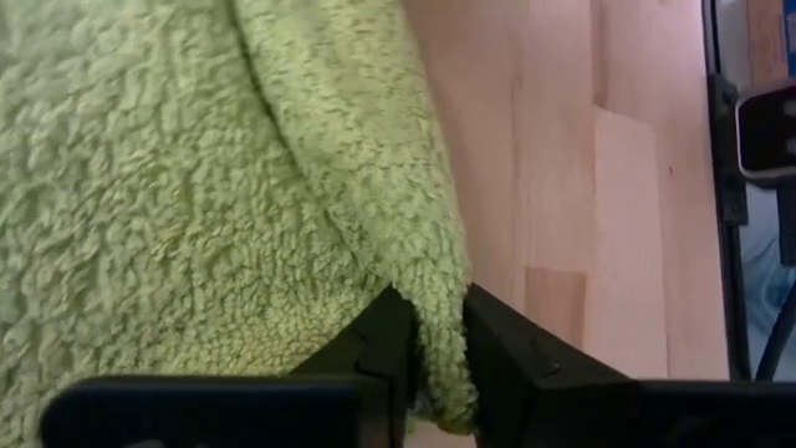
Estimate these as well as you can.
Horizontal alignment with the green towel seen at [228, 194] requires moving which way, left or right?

Left!

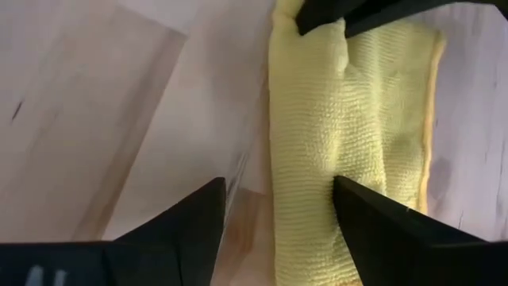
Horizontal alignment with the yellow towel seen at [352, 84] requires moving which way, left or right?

Right!

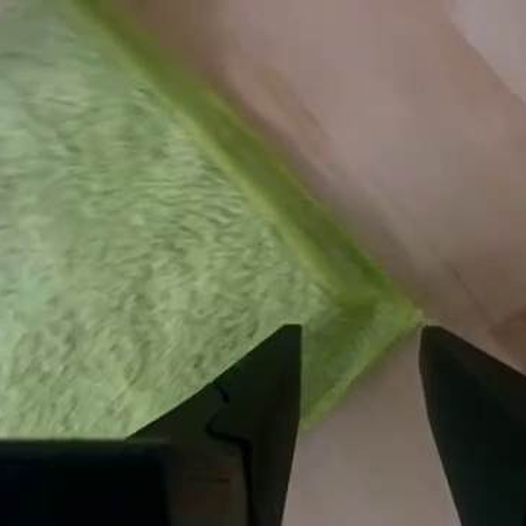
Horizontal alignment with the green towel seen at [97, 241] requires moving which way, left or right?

Left!

